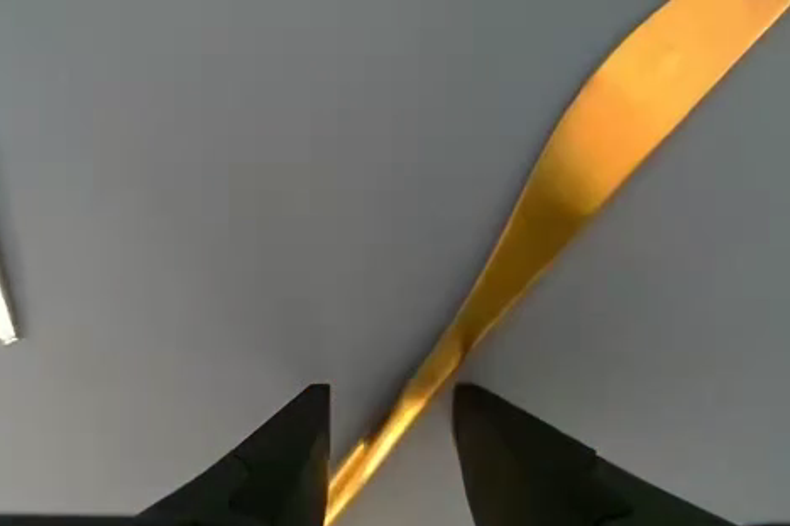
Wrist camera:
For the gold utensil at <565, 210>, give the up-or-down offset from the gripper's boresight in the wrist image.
Up by 4.0 cm.
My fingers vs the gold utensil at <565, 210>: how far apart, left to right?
Right by 2.7 cm.
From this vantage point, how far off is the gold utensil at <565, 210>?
~9.1 cm.
